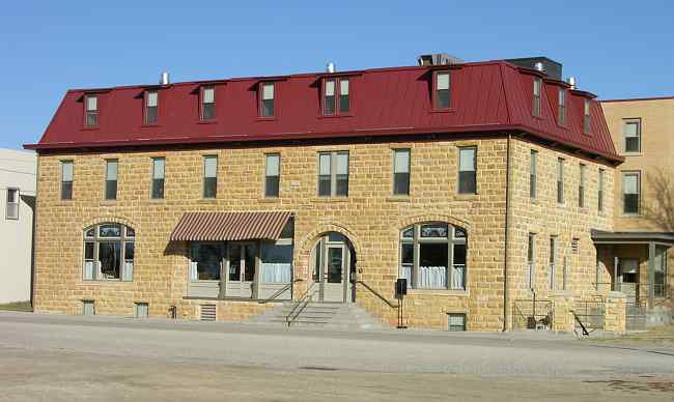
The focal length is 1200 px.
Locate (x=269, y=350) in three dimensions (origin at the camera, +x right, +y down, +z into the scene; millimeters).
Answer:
(-1607, 3545, 28438)

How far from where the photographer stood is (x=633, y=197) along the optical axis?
4800cm

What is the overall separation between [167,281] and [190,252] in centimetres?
139

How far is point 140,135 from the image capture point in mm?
46781

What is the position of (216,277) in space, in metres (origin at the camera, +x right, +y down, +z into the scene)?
(-4.55, 2.87, 45.31)

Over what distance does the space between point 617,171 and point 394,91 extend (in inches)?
433

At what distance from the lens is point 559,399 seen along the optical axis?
18516 millimetres

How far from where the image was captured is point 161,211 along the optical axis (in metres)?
46.0

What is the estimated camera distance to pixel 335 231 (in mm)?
43094

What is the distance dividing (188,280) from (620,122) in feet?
60.0

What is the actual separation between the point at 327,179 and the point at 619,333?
11.7 m

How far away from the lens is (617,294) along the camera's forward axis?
127 ft

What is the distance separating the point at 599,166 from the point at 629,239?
3235 mm

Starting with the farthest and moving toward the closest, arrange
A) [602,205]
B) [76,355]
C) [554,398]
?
[602,205] > [76,355] > [554,398]

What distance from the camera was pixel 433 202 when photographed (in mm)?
41375

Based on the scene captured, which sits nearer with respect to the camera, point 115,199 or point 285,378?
point 285,378

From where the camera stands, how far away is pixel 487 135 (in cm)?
4056

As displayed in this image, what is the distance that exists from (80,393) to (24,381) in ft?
6.25

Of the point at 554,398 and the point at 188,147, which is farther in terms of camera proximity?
the point at 188,147

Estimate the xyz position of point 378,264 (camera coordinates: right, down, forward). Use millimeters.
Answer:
(1469, 2230, 42031)

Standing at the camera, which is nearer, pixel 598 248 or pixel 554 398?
pixel 554 398

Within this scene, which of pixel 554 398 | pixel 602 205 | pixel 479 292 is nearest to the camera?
pixel 554 398

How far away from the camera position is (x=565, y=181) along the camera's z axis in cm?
4422
